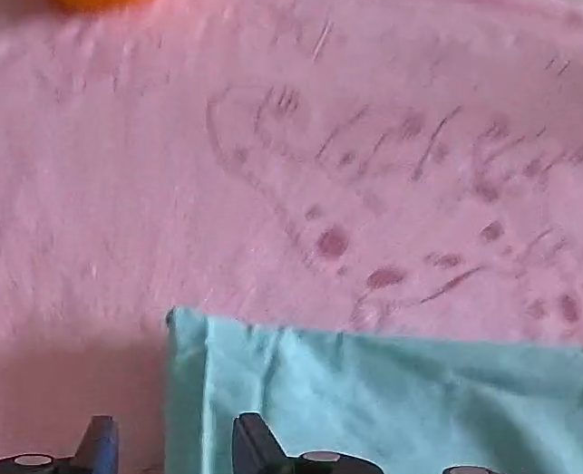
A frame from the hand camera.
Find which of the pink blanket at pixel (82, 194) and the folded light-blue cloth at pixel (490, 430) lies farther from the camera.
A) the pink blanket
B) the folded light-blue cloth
A
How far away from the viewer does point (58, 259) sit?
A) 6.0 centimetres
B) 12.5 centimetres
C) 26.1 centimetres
C
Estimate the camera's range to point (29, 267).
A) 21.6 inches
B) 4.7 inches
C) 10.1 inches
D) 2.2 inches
C
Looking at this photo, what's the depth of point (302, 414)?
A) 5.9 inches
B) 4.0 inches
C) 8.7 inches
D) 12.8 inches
C
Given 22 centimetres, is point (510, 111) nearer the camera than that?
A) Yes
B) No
B
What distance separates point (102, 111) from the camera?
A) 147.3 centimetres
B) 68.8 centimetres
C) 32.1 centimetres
C
